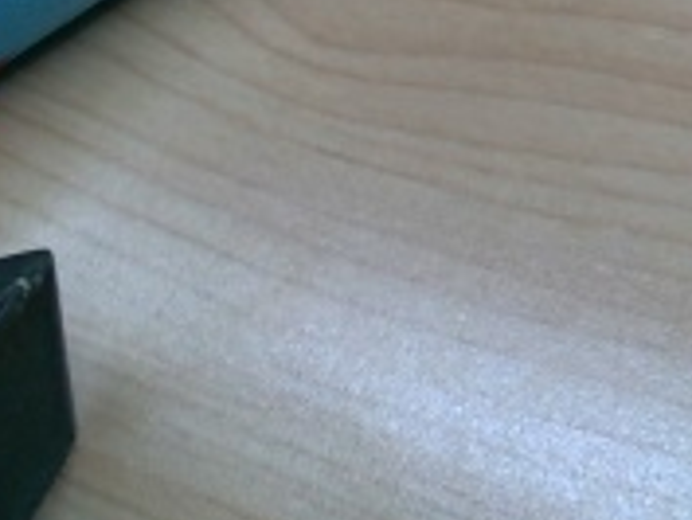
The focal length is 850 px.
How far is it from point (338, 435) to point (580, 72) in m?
0.06

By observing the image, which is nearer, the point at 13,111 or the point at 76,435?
the point at 76,435

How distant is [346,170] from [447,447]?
3.9 cm

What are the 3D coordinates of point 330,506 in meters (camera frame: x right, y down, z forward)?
(-0.002, 0.028, 0.098)

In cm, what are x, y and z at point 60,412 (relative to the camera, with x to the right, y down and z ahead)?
(-2.8, 1.5, 8.6)

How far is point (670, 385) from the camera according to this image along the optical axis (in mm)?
101

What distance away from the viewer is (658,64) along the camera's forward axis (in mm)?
119

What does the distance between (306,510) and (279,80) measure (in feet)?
0.20

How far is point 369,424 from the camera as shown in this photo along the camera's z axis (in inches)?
4.01

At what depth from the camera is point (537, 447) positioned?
0.10 meters

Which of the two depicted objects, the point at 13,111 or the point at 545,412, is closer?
the point at 545,412

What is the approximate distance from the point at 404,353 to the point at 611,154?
0.04m

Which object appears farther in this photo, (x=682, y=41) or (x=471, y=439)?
(x=682, y=41)

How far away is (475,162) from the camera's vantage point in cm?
11.5

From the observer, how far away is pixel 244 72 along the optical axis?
123 millimetres

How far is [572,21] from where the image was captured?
123mm

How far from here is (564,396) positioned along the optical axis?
10.1 cm

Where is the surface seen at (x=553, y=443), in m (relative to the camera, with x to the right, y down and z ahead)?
(0.025, 0.022, 0.099)

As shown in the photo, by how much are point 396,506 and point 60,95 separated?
7.4 cm

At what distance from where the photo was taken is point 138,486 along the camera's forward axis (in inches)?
3.96

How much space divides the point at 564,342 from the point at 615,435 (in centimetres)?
1.3
